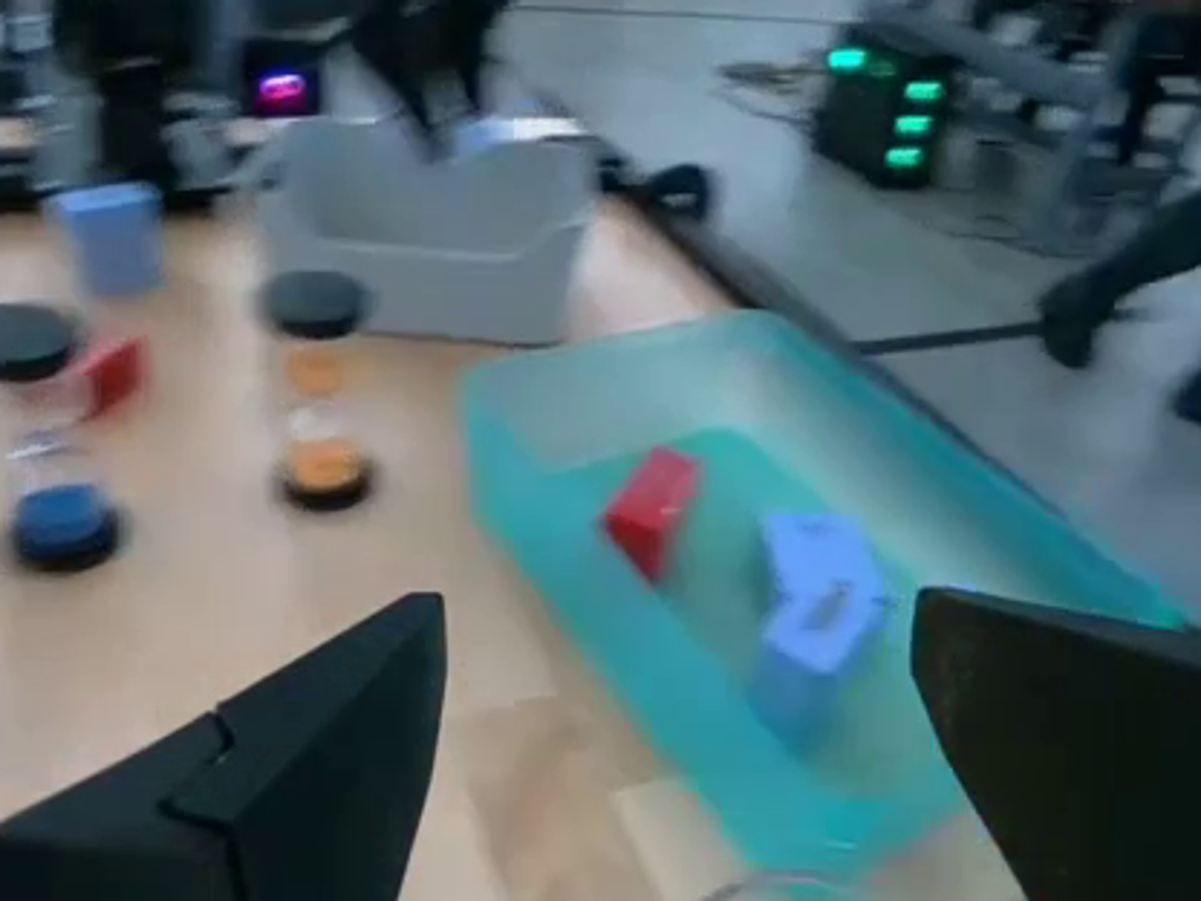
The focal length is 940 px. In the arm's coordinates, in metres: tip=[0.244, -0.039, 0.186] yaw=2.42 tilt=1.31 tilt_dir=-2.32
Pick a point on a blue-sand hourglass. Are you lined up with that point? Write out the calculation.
Blue-sand hourglass: at (12, 339)
Where the gripper would land if lowered straight down: below the picture
Gap right in the picture ≈ -0.210 m
Gap up in the picture ≈ 0.217 m
Picture right, in the arm's axes = (cos(yaw), sin(yaw)) = (cos(2.42), sin(2.42)) = (-0.751, 0.661)
Picture up, in the arm's axes = (-sin(yaw), cos(yaw)) = (-0.661, -0.751)
Move = gap right * picture right + gap up * picture up = -0.210 * (-0.751, 0.661) + 0.217 * (-0.661, -0.751) = (0.014, -0.302) m
Goal = tip + move = (0.244, -0.039) + (0.014, -0.302) = (0.258, -0.341) m
Distance to move = sqrt(0.014^2 + (-0.302)^2) = 0.302 m
Lined up (within 0.02 m)? 0.302 >= 0.02, so no
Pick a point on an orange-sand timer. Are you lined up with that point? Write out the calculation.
Orange-sand timer: at (313, 304)
Where the gripper would land if lowered straight down: below the picture
Gap right in the picture ≈ -0.118 m
Gap up in the picture ≈ 0.272 m
Picture right, in the arm's axes = (cos(yaw), sin(yaw)) = (cos(2.42), sin(2.42)) = (-0.751, 0.661)
Picture up, in the arm's axes = (-sin(yaw), cos(yaw)) = (-0.661, -0.751)
Move = gap right * picture right + gap up * picture up = -0.118 * (-0.751, 0.661) + 0.272 * (-0.661, -0.751) = (-0.091, -0.282) m
Goal = tip + move = (0.244, -0.039) + (-0.091, -0.282) = (0.153, -0.321) m
Distance to move = sqrt((-0.091)^2 + (-0.282)^2) = 0.296 m
Lined up (within 0.02 m)? 0.296 >= 0.02, so no
